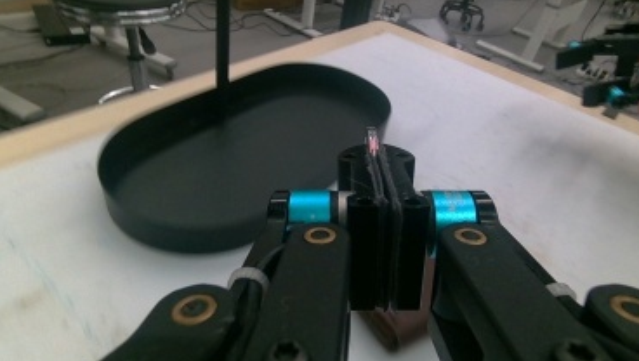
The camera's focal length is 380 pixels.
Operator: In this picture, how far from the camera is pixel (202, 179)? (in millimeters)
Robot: 318 mm.
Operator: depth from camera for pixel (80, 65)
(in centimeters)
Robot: 167.6 cm.
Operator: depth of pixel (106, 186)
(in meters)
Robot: 0.280 m.
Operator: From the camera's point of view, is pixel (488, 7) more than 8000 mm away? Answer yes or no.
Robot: No.
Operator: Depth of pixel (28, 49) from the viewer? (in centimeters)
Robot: 170.7 cm.
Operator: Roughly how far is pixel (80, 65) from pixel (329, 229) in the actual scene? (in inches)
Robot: 77.8 in.
